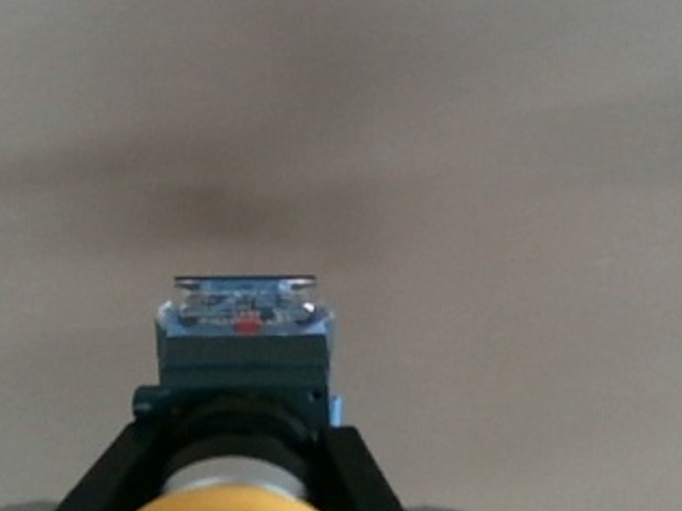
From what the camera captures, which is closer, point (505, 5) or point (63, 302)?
point (505, 5)

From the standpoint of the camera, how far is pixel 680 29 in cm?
27.4

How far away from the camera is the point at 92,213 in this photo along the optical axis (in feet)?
0.91

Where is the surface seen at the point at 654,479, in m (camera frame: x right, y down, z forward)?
(0.132, 0.093, 0.369)

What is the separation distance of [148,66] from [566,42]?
13.5 cm

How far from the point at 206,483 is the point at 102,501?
0.75 inches

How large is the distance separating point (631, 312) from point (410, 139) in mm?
115

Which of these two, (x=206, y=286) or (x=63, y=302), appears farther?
(x=63, y=302)

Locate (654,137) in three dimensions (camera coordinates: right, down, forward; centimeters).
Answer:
(10.9, -4.1, 29.2)

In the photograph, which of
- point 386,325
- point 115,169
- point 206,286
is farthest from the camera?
point 386,325

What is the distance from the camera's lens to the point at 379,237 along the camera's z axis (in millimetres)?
297

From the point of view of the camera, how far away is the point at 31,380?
0.31m

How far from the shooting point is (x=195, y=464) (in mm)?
133

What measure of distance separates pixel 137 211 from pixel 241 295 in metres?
0.11

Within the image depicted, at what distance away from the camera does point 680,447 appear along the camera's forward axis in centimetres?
36.2

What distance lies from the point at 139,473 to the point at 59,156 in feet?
0.50

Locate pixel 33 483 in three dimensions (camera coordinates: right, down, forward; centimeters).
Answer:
(-11.9, 8.8, 32.9)

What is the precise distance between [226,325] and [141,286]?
0.14m

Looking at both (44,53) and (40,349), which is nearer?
(44,53)

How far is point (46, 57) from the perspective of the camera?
251mm

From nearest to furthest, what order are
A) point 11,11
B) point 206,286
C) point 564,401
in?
point 206,286, point 11,11, point 564,401

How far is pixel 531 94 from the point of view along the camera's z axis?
0.914 ft

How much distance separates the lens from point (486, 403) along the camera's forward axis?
0.34m
